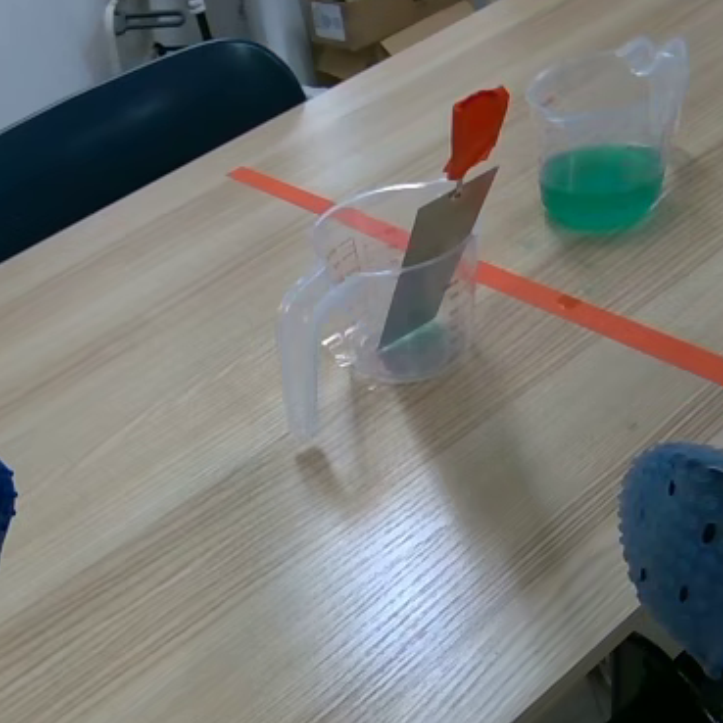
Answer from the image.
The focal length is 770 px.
grip width for the green cup - 8 cm.
the green cup real-world length - 12 cm.
the green cup observed depth - 47 cm.
